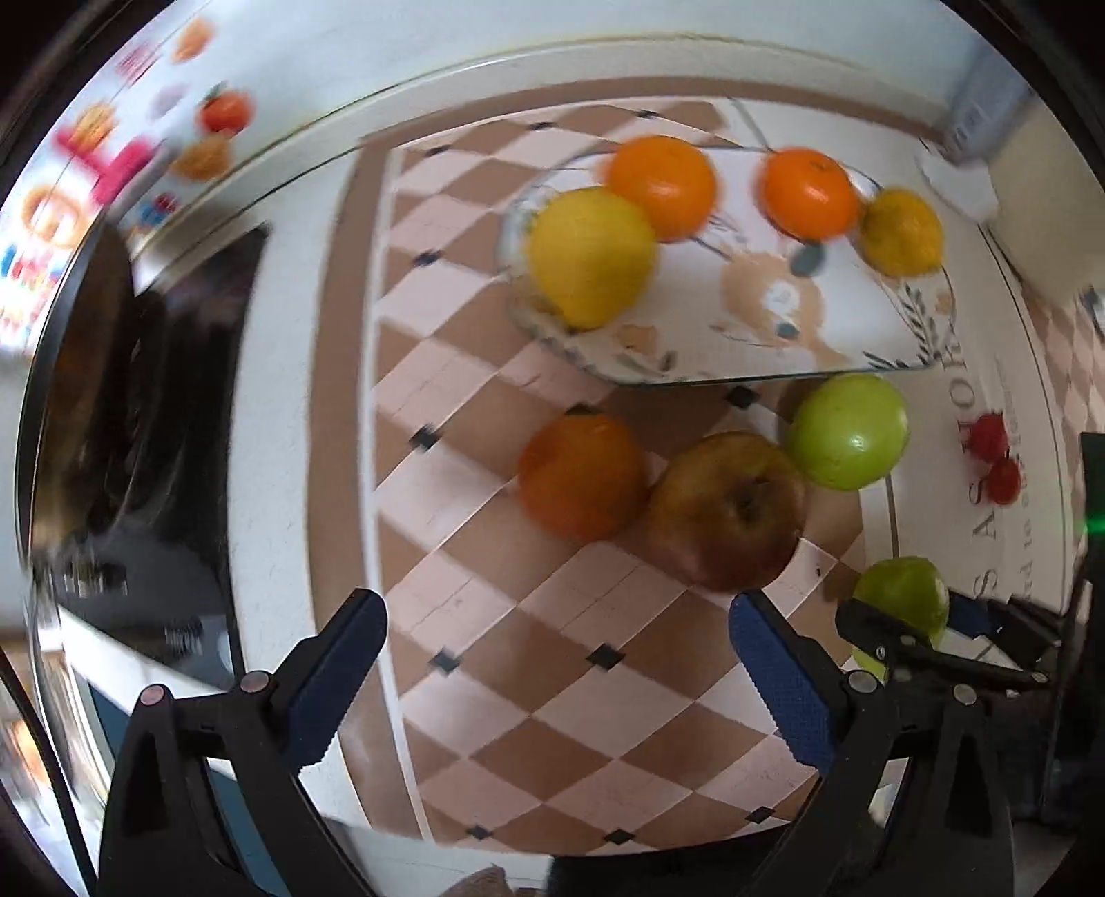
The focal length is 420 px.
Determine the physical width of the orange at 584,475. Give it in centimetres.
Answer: 5.3 cm.
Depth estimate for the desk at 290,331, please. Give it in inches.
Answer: 9.8 in.
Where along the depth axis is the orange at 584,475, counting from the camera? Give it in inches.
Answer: 6.1 in.
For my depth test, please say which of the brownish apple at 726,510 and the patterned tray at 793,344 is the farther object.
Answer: The patterned tray.
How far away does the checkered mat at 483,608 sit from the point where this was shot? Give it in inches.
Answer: 8.0 in.
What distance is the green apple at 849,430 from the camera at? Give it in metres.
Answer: 0.143 m.
